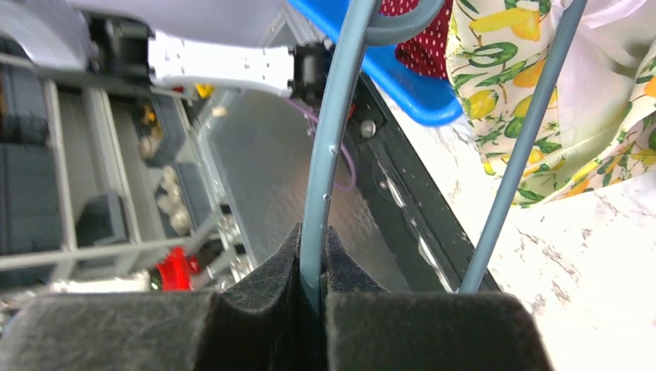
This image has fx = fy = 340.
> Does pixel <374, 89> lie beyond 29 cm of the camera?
Yes.
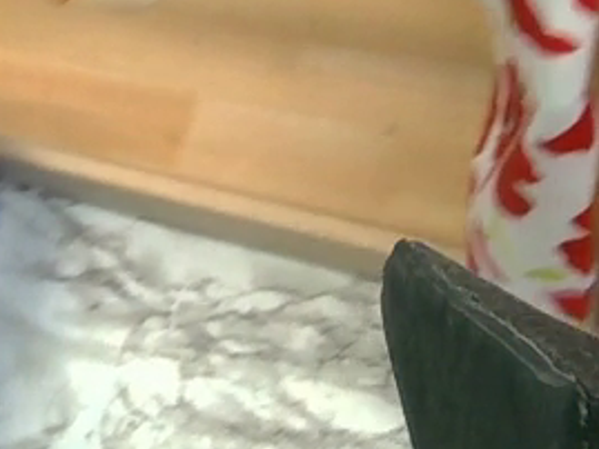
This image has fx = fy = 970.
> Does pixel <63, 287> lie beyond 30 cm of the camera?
Yes.
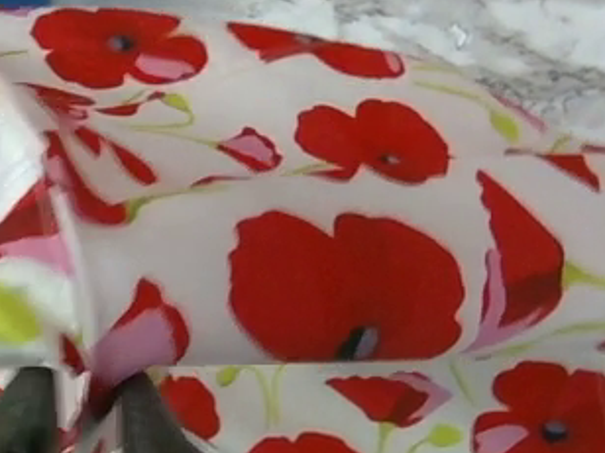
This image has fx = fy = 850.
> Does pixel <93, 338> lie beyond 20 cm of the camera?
No.
